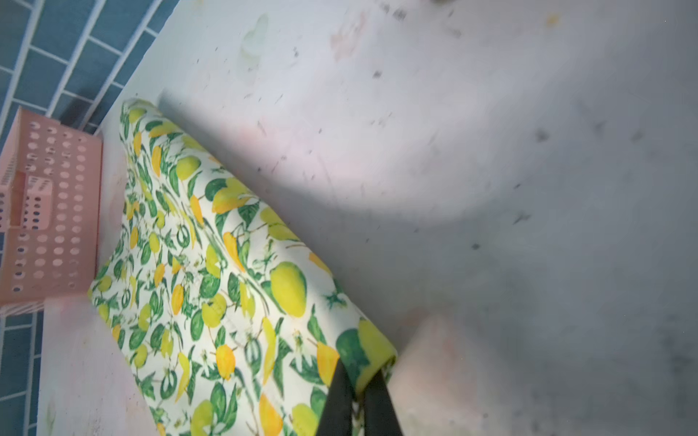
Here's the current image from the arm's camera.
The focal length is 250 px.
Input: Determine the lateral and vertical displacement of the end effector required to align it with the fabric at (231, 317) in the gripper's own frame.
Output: left by 8.7cm and down by 4.5cm
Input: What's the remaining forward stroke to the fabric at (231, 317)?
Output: 6.9cm
